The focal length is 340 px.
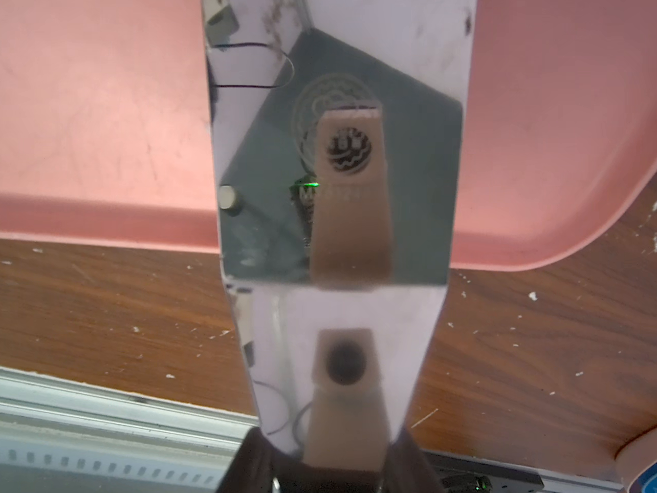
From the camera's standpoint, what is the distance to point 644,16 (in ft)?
0.41

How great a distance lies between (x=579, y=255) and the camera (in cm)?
18.5

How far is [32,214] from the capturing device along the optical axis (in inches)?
4.89

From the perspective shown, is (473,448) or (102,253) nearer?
(102,253)

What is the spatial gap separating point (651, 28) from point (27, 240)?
241 mm

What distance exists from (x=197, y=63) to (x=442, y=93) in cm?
7.9

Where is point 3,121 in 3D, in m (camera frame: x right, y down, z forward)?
(-0.106, -0.038, 0.105)

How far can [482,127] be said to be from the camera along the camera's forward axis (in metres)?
0.14

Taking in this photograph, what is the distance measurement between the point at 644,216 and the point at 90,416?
324 mm

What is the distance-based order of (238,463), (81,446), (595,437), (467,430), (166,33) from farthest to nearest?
(595,437)
(467,430)
(81,446)
(166,33)
(238,463)

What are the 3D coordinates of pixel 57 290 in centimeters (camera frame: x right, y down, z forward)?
(-12.3, 1.9, 14.6)

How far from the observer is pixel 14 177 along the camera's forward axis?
0.12 m

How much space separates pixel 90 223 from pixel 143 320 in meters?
0.06

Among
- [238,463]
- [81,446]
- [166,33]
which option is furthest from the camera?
[81,446]

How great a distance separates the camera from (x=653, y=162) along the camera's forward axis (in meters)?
0.16

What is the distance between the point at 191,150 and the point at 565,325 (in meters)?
0.23

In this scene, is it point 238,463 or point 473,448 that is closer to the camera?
point 238,463

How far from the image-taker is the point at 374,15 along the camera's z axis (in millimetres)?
66

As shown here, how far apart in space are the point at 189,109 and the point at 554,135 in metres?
0.14

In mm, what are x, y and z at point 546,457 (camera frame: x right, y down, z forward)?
(204, 186, 340)

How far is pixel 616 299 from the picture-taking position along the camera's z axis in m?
0.21

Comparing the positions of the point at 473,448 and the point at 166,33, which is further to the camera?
the point at 473,448

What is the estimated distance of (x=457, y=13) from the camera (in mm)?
67
